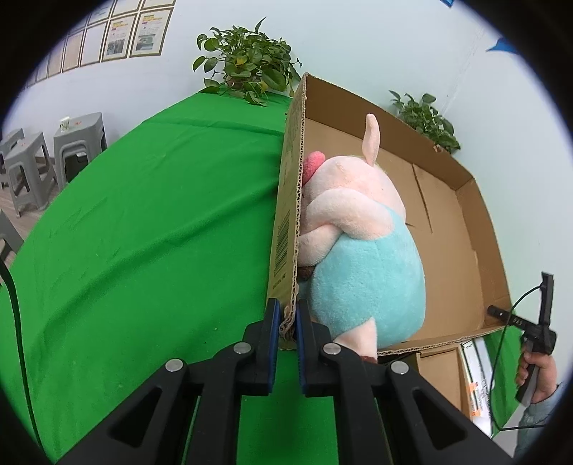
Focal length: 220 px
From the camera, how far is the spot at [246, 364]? 7.2 cm
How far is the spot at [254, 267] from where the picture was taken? 21.4 cm
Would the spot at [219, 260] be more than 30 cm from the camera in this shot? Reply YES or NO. NO
